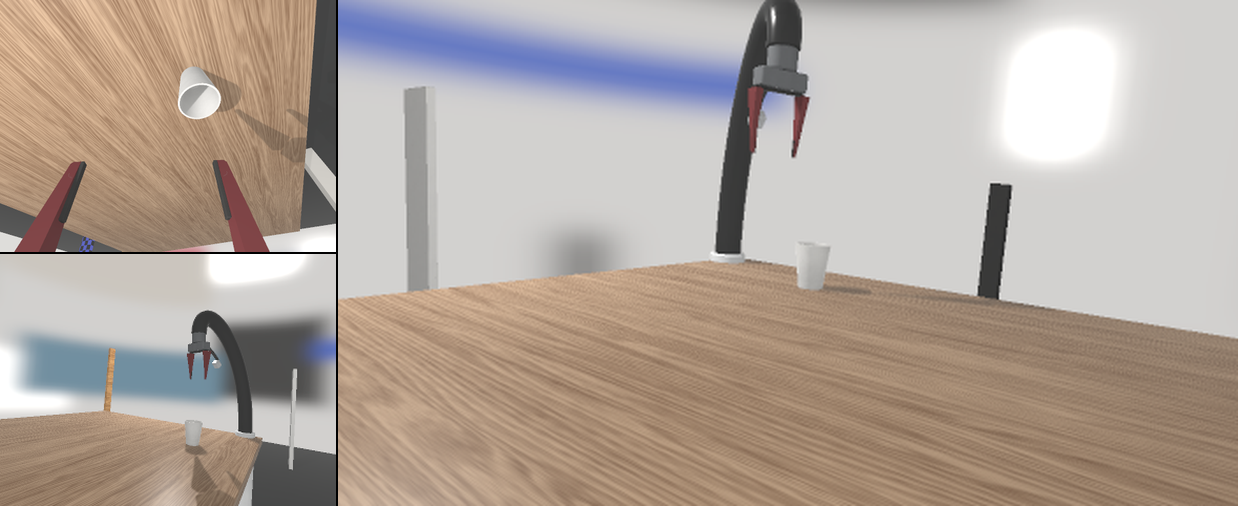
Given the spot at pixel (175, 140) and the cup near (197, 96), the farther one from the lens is the spot at pixel (175, 140).
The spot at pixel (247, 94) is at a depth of 37.3 cm.
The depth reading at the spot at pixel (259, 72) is 34.0 cm.
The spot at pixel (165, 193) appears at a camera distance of 65.2 cm.
